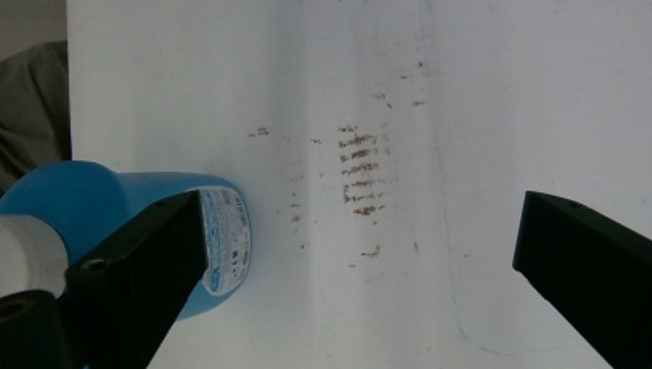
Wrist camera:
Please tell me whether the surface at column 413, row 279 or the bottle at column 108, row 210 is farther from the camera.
The surface at column 413, row 279
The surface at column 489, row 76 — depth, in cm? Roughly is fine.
27 centimetres
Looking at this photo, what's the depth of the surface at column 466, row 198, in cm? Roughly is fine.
27 centimetres
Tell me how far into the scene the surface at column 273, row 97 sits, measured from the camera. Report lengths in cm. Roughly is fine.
28 centimetres
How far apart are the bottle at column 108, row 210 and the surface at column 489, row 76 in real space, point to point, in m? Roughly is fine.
0.27 metres
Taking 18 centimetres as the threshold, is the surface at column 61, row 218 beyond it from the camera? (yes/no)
No
